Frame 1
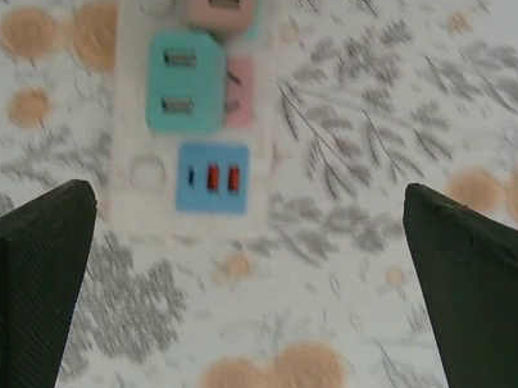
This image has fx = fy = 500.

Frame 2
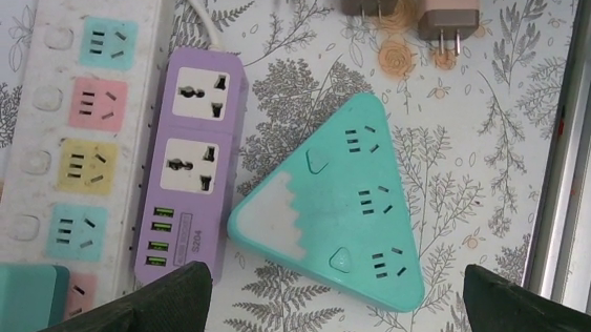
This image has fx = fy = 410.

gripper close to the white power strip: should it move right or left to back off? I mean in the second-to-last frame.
Right
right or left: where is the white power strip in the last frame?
Left
